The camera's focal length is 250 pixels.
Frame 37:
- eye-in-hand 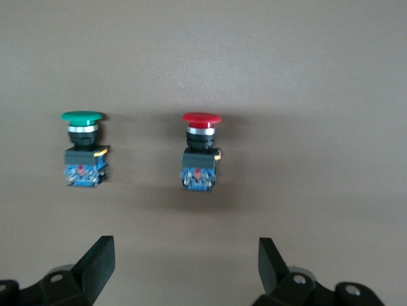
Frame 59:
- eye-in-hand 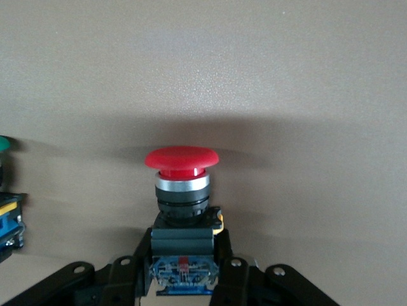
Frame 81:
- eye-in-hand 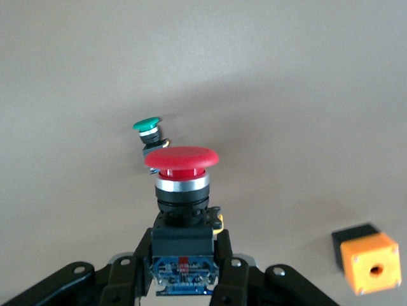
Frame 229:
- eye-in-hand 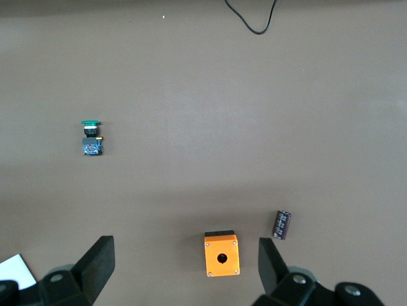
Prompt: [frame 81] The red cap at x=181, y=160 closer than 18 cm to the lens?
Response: yes

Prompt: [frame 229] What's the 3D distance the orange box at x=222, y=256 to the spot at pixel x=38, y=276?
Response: 45.9 cm

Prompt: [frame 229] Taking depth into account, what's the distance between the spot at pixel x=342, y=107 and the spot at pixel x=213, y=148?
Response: 32.5 cm

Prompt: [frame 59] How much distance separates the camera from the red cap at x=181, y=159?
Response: 12.5 cm

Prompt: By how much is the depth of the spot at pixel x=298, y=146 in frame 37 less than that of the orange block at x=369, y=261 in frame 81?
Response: 11.4 cm

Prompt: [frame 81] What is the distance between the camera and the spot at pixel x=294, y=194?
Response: 41.5 cm

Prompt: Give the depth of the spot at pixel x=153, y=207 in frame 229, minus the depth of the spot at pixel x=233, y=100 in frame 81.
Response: 22.6 cm

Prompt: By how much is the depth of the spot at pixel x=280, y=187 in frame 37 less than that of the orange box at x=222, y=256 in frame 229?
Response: 26.2 cm

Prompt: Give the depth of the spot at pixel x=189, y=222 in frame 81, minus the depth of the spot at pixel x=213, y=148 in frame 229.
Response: -45.7 cm

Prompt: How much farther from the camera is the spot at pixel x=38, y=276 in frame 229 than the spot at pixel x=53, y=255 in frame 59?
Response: 43.4 cm

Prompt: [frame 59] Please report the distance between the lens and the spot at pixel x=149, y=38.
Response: 14.1 cm

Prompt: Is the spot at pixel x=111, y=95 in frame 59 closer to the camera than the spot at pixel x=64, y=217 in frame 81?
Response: yes

